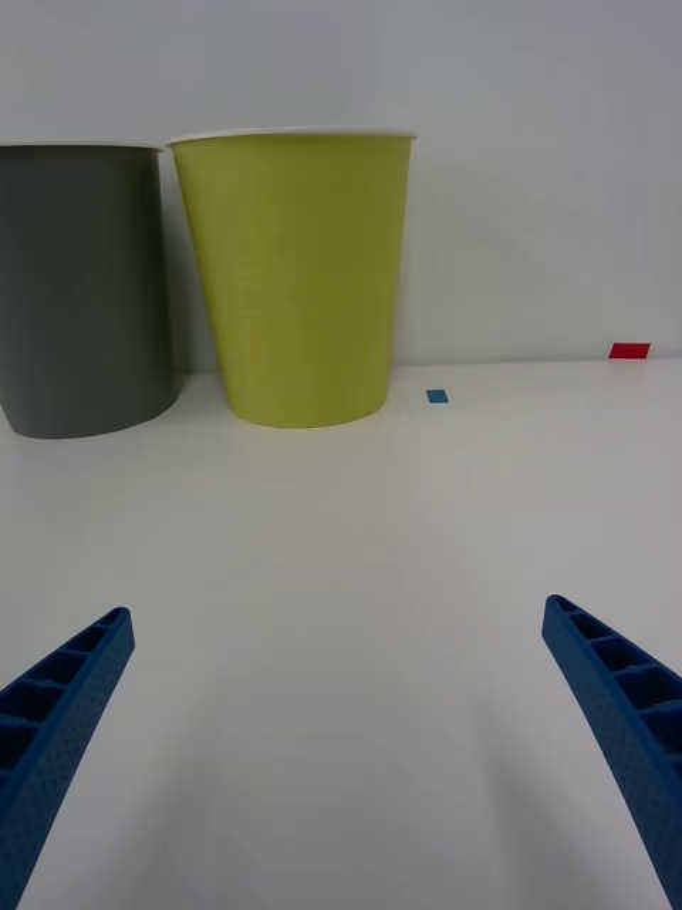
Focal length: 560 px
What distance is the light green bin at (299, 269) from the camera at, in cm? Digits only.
43.3
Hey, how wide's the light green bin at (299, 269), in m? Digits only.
0.172
